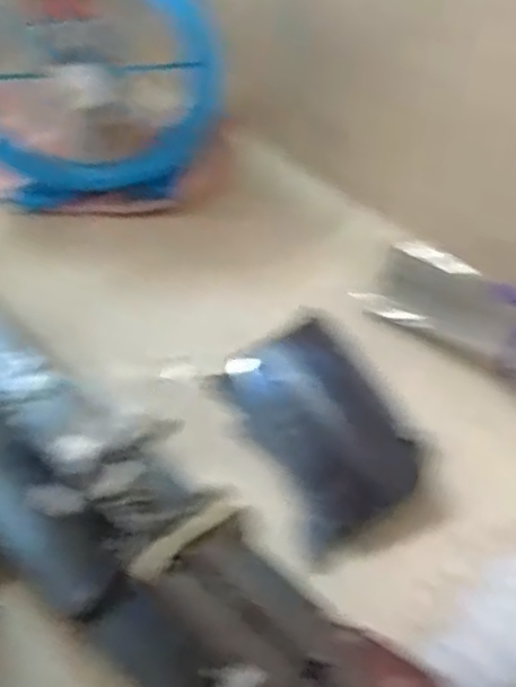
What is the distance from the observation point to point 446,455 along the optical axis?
1.863 feet

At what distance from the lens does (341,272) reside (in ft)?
2.20

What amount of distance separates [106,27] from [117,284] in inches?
8.36

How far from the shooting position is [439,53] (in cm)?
64.7

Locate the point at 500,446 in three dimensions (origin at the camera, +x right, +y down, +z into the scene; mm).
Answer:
(175, 72, 565)

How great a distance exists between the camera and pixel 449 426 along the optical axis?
1.910 feet

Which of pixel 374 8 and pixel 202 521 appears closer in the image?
pixel 202 521

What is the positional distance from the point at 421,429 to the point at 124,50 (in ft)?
1.30

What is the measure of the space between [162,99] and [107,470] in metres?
0.45

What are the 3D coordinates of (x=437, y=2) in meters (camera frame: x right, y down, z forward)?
(0.147, -0.281, 0.609)

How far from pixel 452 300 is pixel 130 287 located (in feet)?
0.86

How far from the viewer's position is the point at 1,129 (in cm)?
71.0

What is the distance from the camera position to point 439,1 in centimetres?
60.6

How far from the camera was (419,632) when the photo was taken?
0.47 metres

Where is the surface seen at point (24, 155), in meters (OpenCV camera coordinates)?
(-0.217, -0.178, 0.736)

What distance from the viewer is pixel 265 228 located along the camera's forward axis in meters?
0.70

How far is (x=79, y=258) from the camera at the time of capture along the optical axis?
2.200 feet

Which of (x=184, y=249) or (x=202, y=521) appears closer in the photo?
(x=202, y=521)

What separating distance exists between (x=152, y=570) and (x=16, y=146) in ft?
1.62

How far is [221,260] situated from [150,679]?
1.100 feet
